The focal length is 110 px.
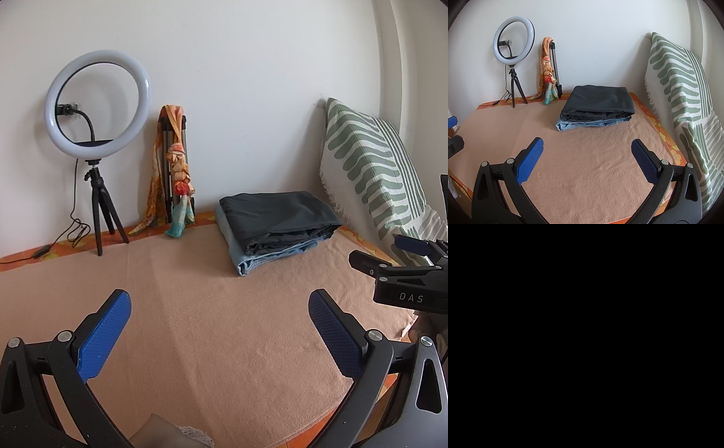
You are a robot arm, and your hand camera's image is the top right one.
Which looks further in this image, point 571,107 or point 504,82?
point 504,82

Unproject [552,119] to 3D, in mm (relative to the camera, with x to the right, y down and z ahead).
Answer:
(-143, 41, 422)

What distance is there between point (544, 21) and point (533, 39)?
0.467ft

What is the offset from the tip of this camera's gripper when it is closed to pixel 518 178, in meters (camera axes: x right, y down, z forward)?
(-0.050, 0.013, -0.077)

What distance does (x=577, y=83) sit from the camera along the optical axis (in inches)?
23.51

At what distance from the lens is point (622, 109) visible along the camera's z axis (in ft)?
1.026

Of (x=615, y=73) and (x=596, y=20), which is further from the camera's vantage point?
(x=615, y=73)

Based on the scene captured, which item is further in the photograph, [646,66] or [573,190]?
[646,66]

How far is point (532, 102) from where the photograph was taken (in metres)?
0.533

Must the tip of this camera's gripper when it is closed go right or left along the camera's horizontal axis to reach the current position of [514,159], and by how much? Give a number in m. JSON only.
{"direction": "left", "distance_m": 0.060}

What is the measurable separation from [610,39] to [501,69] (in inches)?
26.13

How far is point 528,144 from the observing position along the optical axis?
0.308 m

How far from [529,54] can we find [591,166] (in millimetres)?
592

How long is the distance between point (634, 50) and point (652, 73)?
17.8cm

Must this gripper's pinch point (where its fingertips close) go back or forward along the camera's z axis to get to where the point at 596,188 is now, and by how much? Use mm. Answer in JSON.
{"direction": "forward", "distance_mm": 73}

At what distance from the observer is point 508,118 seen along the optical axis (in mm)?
411

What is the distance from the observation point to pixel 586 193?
19.4 centimetres

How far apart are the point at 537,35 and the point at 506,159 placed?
574 mm

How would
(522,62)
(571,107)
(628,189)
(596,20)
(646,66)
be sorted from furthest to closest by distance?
(646,66), (522,62), (596,20), (571,107), (628,189)

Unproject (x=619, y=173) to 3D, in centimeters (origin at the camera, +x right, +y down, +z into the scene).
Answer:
(8.5, 16.9, 23.5)

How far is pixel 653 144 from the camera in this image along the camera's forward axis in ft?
0.995

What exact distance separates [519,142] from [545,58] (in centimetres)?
35.8

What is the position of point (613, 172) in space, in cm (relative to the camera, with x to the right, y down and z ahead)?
(7.1, 16.5, 23.9)

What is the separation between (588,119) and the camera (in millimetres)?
350

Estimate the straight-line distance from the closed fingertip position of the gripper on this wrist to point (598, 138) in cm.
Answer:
22.4

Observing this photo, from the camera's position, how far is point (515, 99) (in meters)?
0.563

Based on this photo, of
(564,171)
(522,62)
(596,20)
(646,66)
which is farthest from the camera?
(646,66)
